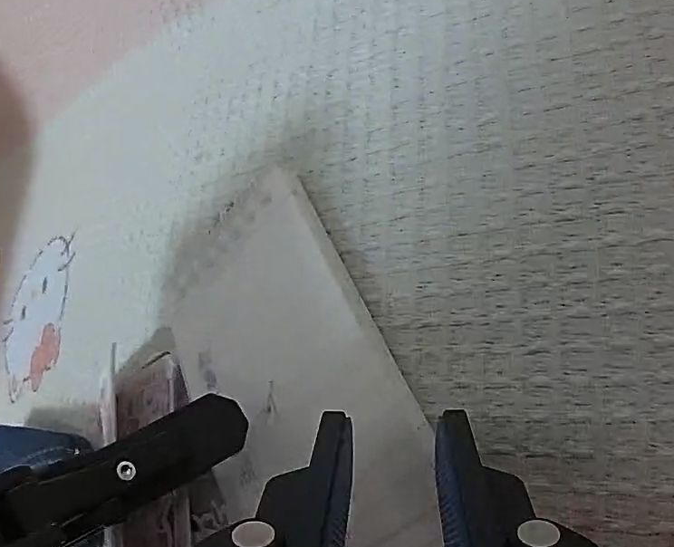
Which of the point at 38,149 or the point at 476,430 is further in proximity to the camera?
the point at 38,149

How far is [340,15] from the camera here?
0.700ft

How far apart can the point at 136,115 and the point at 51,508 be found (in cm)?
25.0

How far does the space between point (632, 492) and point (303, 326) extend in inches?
4.43

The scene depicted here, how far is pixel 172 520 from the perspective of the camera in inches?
7.36

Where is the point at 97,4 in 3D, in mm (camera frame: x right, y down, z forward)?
(-171, -187, 332)

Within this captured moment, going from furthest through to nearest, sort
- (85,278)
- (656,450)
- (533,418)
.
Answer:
(85,278), (533,418), (656,450)

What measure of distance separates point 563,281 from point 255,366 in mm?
110

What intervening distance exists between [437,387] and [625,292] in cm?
5.5

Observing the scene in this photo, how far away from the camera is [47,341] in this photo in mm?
334

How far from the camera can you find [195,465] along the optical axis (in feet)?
0.545

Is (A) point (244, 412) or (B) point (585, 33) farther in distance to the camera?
(A) point (244, 412)

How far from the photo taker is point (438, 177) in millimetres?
161

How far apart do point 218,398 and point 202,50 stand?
19.8 centimetres

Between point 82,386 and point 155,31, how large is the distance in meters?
0.225

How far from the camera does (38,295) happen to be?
1.204 ft

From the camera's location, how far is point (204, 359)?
0.211m

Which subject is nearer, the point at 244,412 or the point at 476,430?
the point at 476,430

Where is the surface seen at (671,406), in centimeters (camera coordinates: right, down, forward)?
(7.2, 2.9, 10.2)

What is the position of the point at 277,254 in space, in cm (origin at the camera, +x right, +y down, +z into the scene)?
(-2.1, -0.7, 19.8)

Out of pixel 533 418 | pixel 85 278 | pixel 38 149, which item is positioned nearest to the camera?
pixel 533 418

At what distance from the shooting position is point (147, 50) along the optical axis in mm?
337

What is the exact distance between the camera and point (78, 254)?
0.330 metres
